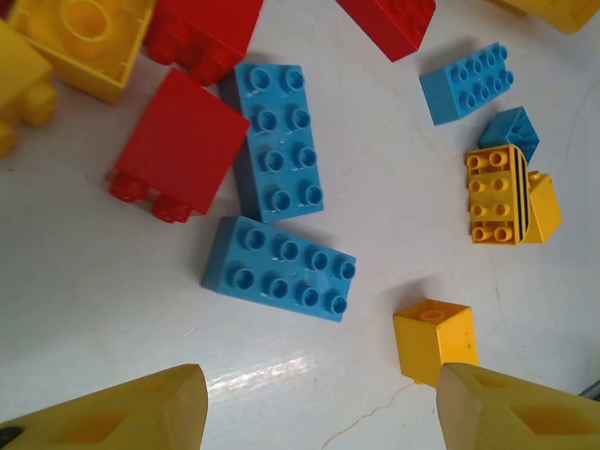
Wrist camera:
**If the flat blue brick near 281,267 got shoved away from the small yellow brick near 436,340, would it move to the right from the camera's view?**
no

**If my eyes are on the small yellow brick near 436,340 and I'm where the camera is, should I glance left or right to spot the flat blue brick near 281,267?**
left

